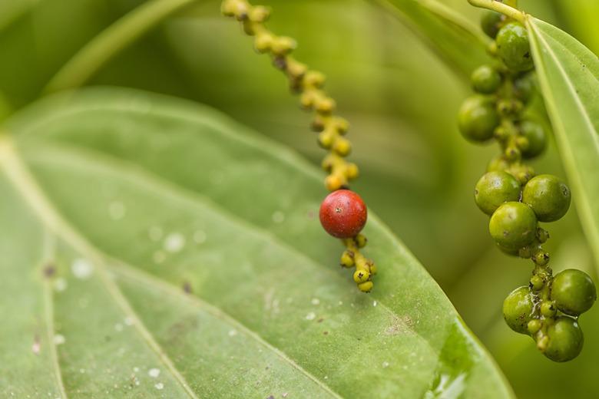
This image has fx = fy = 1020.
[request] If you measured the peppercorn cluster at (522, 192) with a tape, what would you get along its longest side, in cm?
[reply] 3.8 centimeters
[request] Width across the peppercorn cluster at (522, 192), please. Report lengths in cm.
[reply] 1.0 centimeters
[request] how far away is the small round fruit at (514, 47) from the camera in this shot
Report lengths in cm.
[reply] 11.2 centimeters
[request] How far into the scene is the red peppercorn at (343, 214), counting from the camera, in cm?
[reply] 11.4 centimeters
